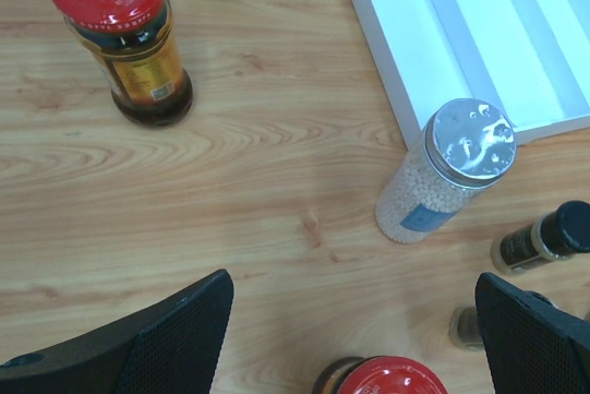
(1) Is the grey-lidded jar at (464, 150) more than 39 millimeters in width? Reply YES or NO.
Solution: YES
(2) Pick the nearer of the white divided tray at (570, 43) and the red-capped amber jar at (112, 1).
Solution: the red-capped amber jar
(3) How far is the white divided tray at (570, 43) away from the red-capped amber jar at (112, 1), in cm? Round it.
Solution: 48 centimeters
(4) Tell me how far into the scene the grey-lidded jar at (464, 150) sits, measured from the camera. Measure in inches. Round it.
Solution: 10 inches
